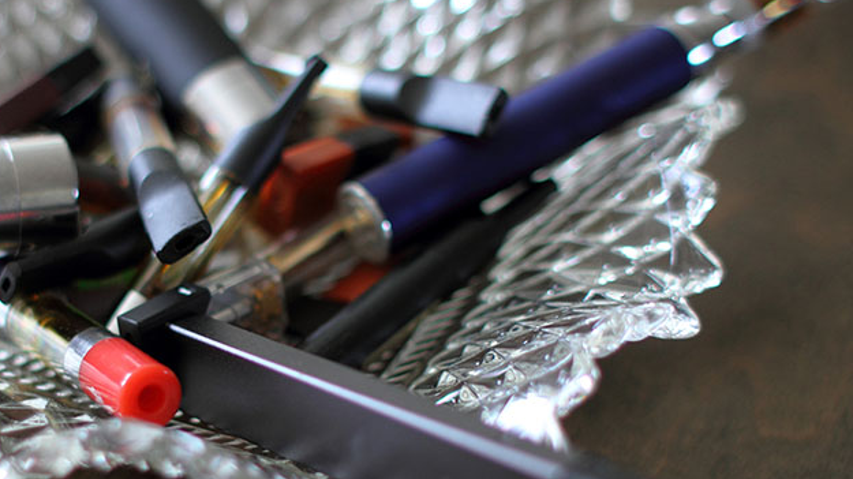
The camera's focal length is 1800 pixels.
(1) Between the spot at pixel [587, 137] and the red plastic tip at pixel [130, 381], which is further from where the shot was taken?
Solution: the spot at pixel [587, 137]
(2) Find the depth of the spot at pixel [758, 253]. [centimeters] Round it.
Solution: 33 centimeters
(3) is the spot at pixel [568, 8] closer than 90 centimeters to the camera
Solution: yep
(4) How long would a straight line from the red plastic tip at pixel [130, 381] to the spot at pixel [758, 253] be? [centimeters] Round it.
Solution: 13 centimeters
